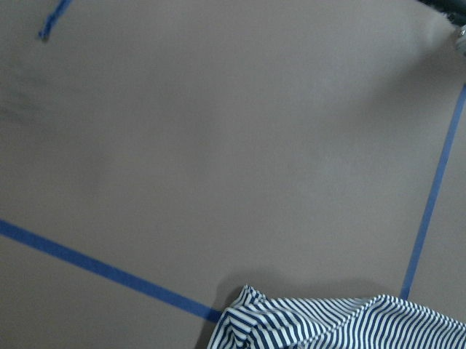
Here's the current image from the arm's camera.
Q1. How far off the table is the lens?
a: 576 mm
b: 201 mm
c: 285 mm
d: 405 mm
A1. c

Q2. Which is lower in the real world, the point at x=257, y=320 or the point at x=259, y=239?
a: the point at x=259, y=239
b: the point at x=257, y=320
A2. a

